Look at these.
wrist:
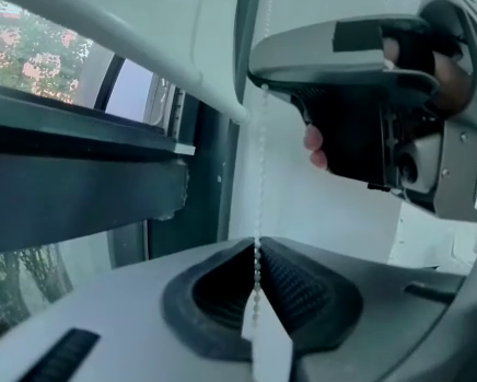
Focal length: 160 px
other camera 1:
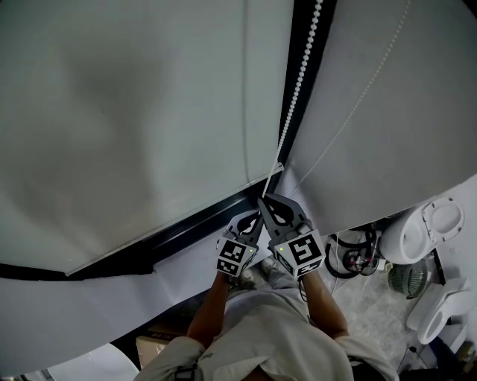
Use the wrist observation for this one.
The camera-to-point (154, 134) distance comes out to 139 mm.
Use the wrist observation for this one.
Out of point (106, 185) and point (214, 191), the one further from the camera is point (214, 191).
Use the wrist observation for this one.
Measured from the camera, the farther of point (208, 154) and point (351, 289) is point (208, 154).
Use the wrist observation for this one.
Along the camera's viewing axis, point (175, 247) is 246 mm out.
